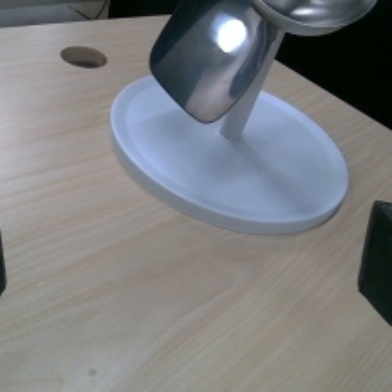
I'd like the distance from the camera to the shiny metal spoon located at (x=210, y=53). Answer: The shiny metal spoon located at (x=210, y=53) sits about 25.6 cm away.
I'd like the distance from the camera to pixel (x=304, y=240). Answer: Pixel (x=304, y=240) sits about 29.2 cm away.
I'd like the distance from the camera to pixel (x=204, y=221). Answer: Pixel (x=204, y=221) sits about 27.5 cm away.
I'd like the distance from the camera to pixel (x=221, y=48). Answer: Pixel (x=221, y=48) sits about 25.2 cm away.
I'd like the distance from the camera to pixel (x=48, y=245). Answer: Pixel (x=48, y=245) sits about 22.4 cm away.
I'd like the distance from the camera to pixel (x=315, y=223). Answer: Pixel (x=315, y=223) sits about 30.1 cm away.
